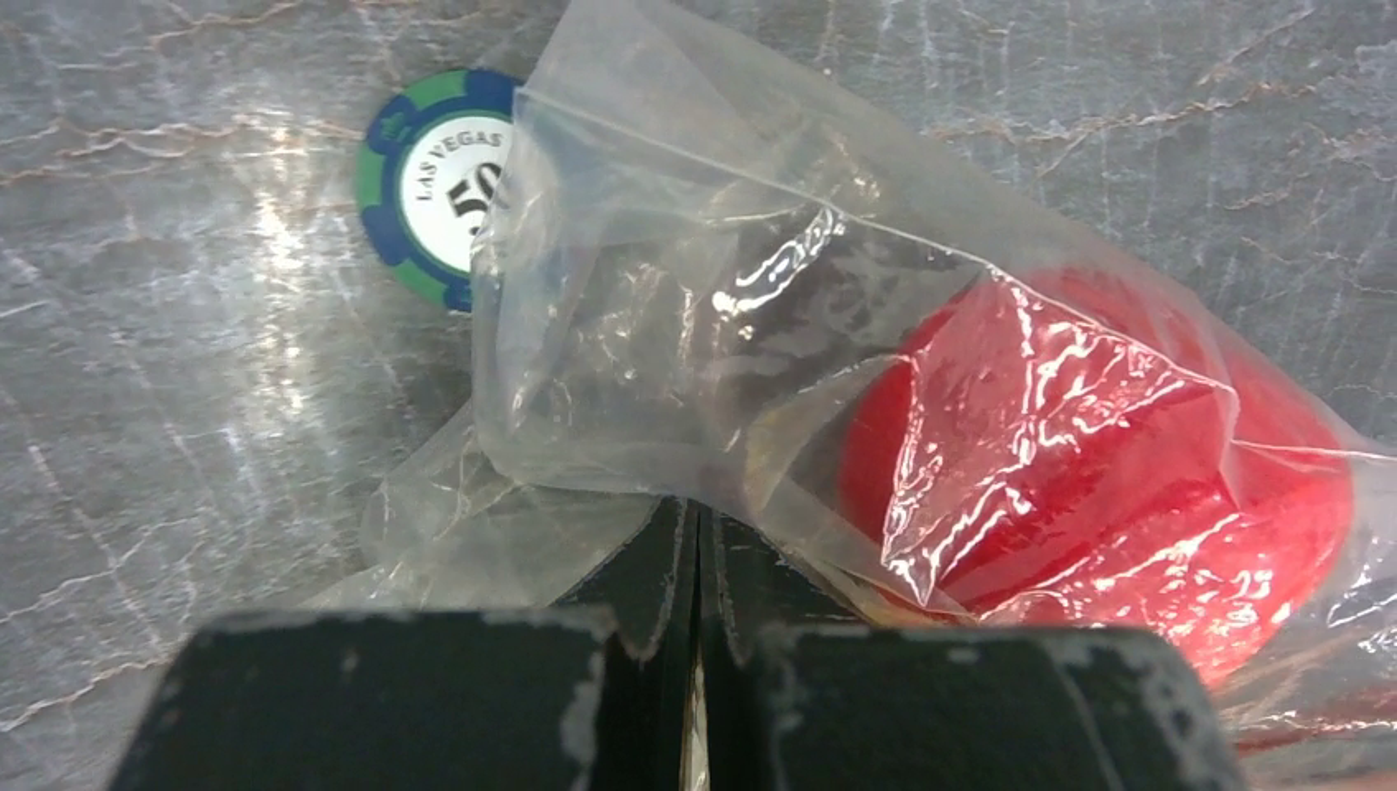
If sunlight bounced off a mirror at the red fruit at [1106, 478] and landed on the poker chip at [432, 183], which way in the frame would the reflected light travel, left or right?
Left
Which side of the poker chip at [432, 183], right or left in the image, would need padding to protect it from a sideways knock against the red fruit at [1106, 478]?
Right
